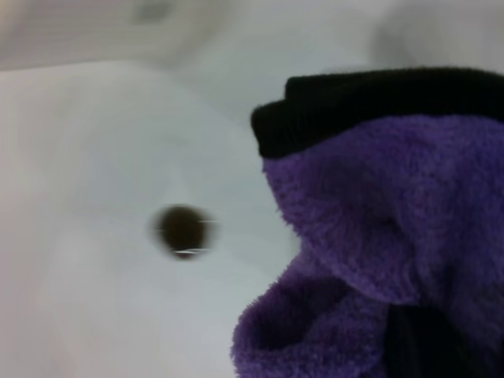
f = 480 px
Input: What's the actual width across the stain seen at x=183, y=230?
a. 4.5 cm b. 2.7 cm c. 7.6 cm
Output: b. 2.7 cm
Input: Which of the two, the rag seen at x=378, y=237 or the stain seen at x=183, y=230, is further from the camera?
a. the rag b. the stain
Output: b. the stain
